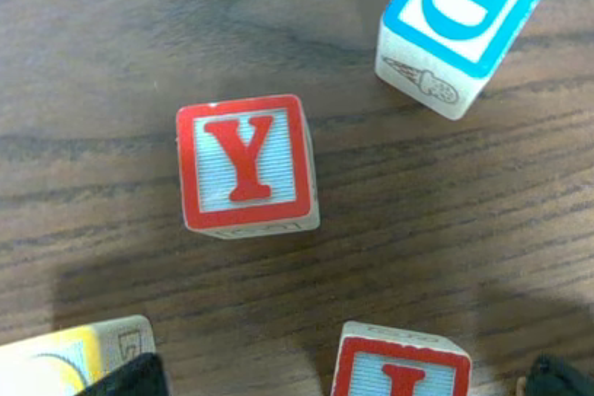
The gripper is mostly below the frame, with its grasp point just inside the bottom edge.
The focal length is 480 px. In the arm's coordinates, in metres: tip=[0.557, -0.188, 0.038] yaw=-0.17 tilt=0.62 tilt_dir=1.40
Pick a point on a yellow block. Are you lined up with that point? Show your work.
Yellow block: at (54, 374)
Going straight down, the gripper lands at: (338, 374)
Offset right in the image ≈ -0.064 m
Offset up in the image ≈ -0.001 m
Image right, in the arm's axes = (cos(yaw), sin(yaw)) = (cos(-0.17), sin(-0.17)) = (0.986, -0.169)
Image up, in the arm's axes = (-sin(yaw), cos(yaw)) = (0.169, 0.986)
Move = offset right · image right + offset up · image up = -0.064 · (0.986, -0.169) + (-0.001) · (0.169, 0.986) = (-0.063, 0.010) m
Goal = tip + move = (0.557, -0.188) + (-0.063, 0.010) = (0.494, -0.178) m
Distance to move = √((-0.063)² + 0.010²) = 0.064 m
Lined up (within 0.02 m)? 0.064 ≥ 0.02, so no
